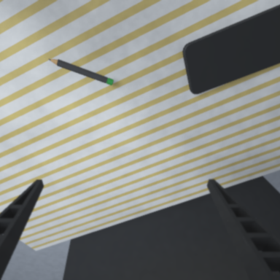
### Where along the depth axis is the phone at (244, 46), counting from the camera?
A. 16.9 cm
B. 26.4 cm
B

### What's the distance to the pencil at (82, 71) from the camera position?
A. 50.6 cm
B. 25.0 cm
B

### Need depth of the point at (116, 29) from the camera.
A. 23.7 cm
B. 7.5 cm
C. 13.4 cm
A

